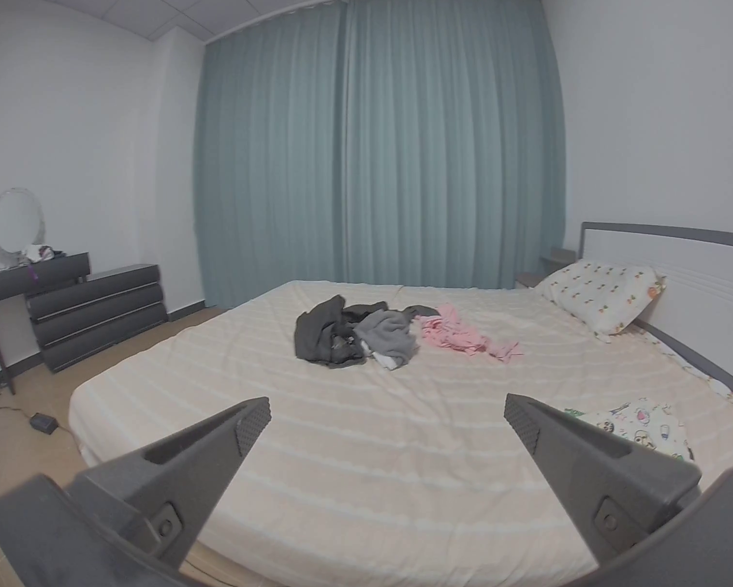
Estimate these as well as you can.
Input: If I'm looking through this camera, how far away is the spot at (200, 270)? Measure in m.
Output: About 2.331 meters.
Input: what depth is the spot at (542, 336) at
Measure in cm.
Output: 79.7 centimeters or so.
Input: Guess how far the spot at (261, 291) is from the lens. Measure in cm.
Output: Looks like 220.6 centimeters.
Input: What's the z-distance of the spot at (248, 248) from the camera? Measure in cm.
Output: Somewhere near 213.5 centimeters.
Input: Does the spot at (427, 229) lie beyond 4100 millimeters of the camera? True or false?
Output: false
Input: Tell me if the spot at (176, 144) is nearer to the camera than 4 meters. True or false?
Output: true
